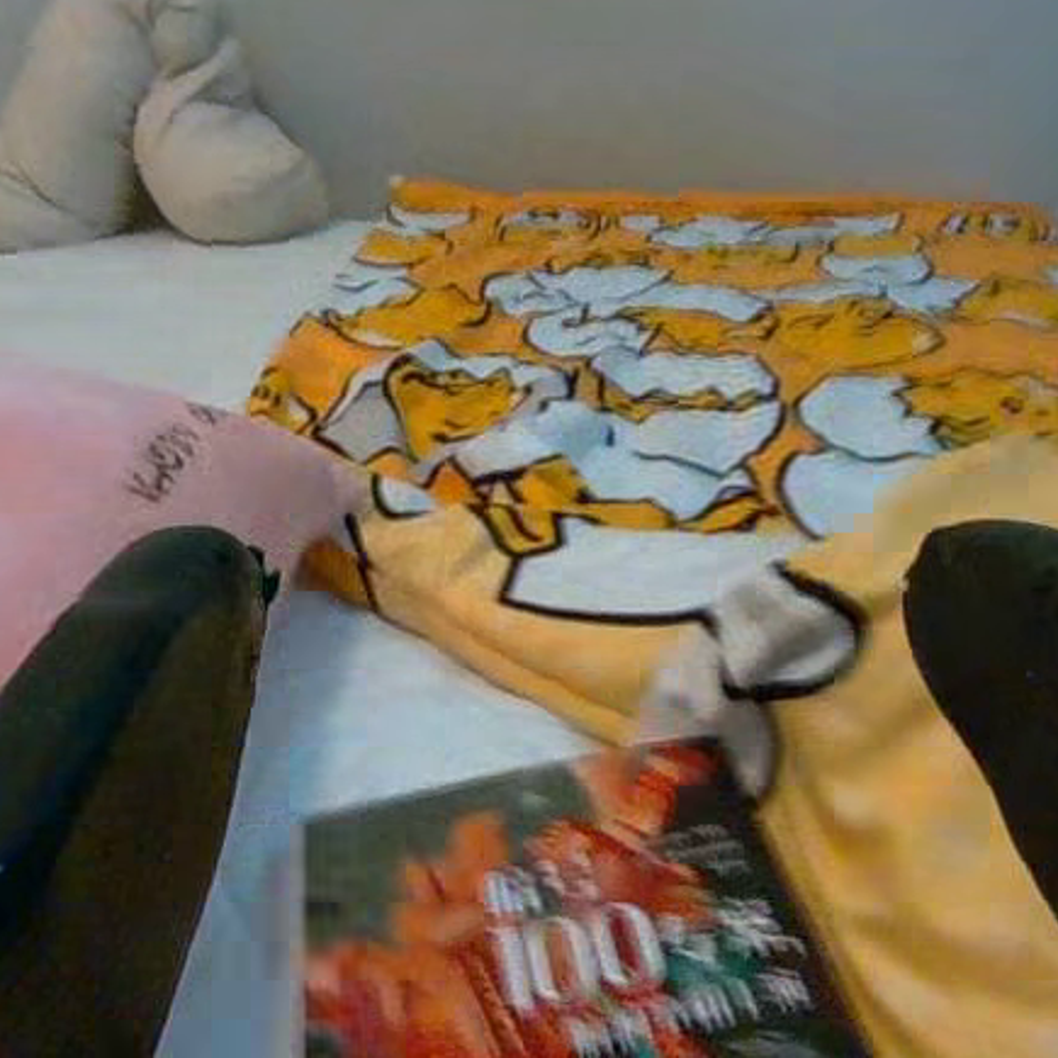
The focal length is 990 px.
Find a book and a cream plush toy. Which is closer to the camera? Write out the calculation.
Book: at (589, 905), depth ~ 27.1 cm
Cream plush toy: at (130, 83), depth ~ 102.8 cm
Compare the depths: 27.1 < 102.8
Answer: book
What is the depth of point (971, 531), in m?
0.09
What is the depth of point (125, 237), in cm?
108.6
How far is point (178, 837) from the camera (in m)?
0.08
